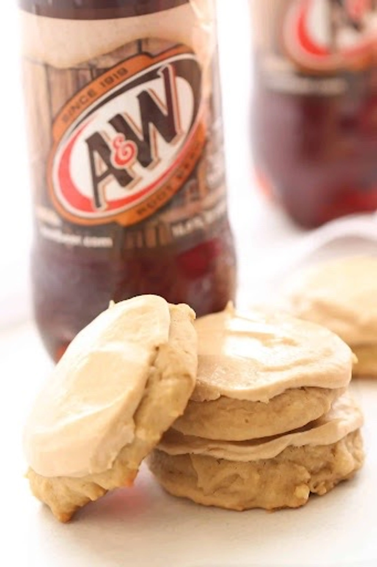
Question: To pick up the stack of cookie at 262,416, how wide is it across (metres)?
Answer: Approx. 0.06 metres

Question: Before the grasp: does the bottle label at 127,147 fit within a 0.12 metres grip aperture? Reply YES or NO.
Answer: YES

Question: how far is the stack of cookie at 262,416 from the bottle label at 127,147 in real life
Measure in metres.
Answer: Approx. 0.11 metres

Question: How far back from the lens is the a&w logo at 128,140 (metres)?
Answer: Approx. 0.64 metres

